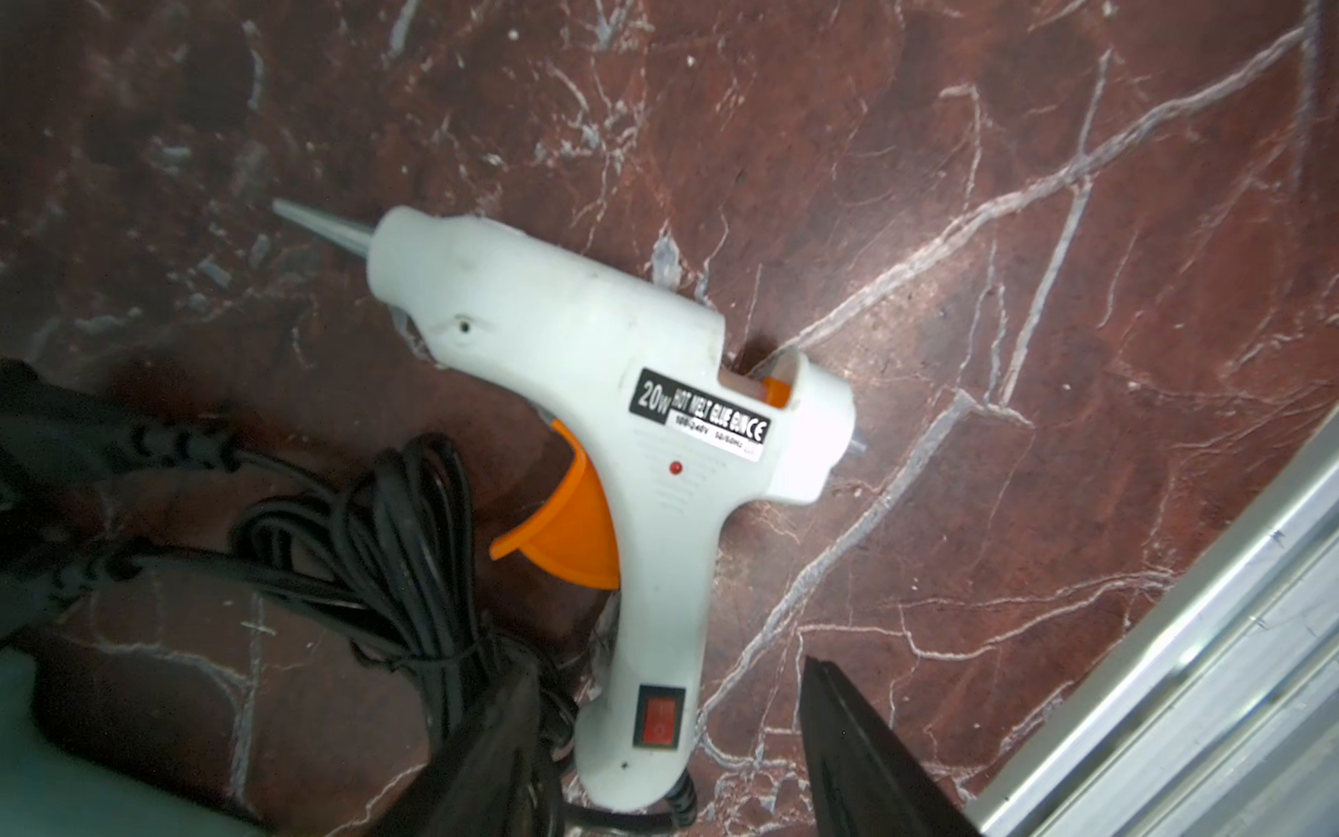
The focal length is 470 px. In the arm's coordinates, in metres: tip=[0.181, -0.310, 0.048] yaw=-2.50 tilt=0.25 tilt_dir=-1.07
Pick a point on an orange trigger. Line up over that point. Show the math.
Orange trigger: at (578, 524)
Going straight down, the gripper lands at: (666, 645)
Offset right in the picture ≈ -0.020 m
Offset up in the picture ≈ 0.023 m
Picture right, in the arm's axes = (cos(yaw), sin(yaw)) = (cos(-2.50), sin(-2.50)) = (-0.801, -0.598)
Picture up, in the arm's axes = (-sin(yaw), cos(yaw)) = (0.598, -0.801)
Move = offset right × picture right + offset up × picture up = -0.020 × (-0.801, -0.598) + 0.023 × (0.598, -0.801) = (0.030, -0.006) m
Target = tip + move = (0.181, -0.310) + (0.030, -0.006) = (0.211, -0.316) m
Length of the move = √(0.030² + (-0.006)²) = 0.031 m
Lined up already (within 0.02 m)? 0.031 ≥ 0.02, so no
